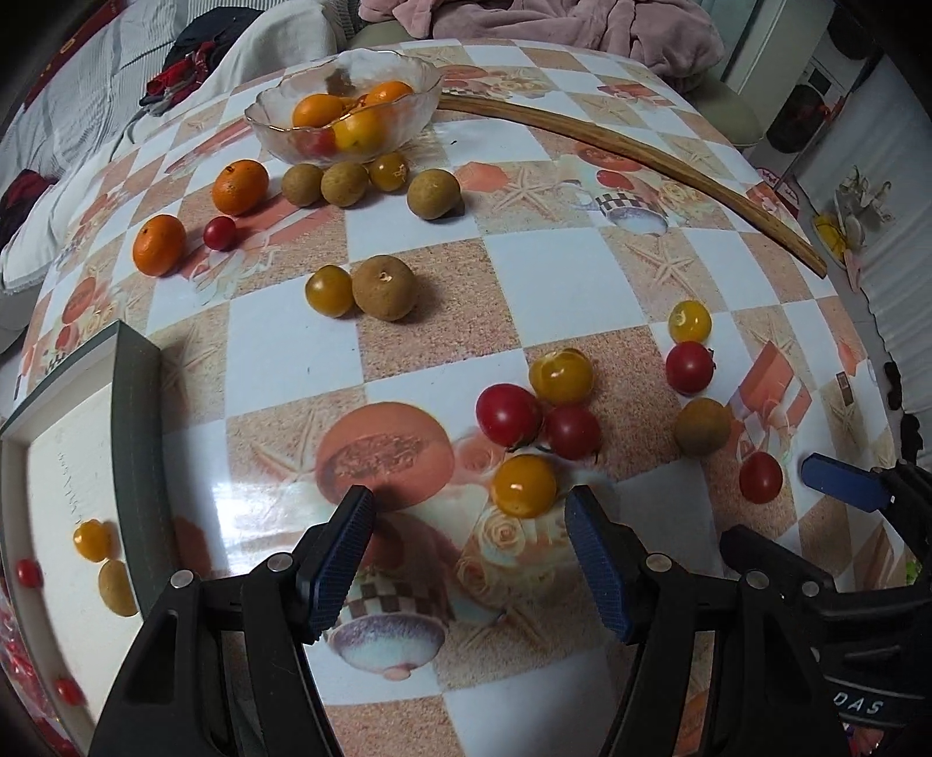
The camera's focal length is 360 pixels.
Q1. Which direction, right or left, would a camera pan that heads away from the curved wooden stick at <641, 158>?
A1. Left.

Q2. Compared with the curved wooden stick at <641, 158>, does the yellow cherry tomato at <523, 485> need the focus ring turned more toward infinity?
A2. No.

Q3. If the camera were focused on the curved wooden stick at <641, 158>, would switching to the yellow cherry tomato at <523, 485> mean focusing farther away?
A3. No.

